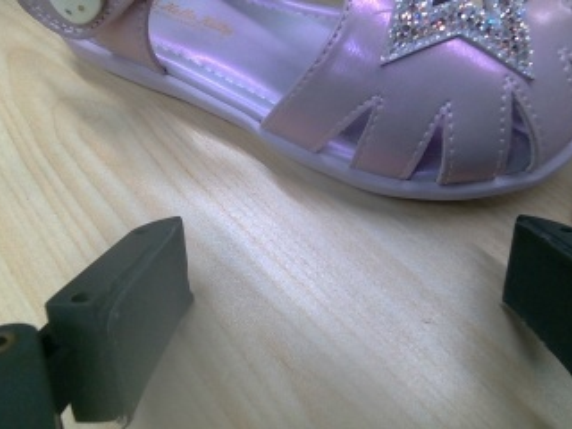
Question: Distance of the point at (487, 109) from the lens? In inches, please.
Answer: about 3.4 inches

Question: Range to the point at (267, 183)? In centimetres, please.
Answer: about 11.9 centimetres

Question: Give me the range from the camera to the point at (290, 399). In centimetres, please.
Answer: about 9.0 centimetres

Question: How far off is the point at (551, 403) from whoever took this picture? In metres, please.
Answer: about 0.084 metres

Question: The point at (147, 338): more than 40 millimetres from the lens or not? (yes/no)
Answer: yes

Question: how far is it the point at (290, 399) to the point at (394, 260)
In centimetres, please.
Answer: about 4.4 centimetres

